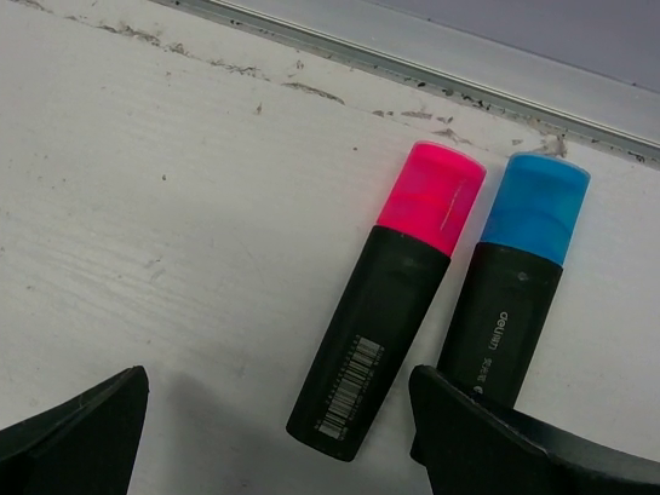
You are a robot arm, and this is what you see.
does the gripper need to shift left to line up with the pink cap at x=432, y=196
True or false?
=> false
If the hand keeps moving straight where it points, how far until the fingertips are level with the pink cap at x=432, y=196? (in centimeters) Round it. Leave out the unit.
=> 4
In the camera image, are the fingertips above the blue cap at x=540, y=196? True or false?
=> false
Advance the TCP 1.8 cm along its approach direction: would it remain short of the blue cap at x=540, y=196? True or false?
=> true
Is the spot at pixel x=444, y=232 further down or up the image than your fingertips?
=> up
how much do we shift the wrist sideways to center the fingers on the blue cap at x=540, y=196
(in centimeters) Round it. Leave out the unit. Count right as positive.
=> 8
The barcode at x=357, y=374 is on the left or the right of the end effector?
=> right
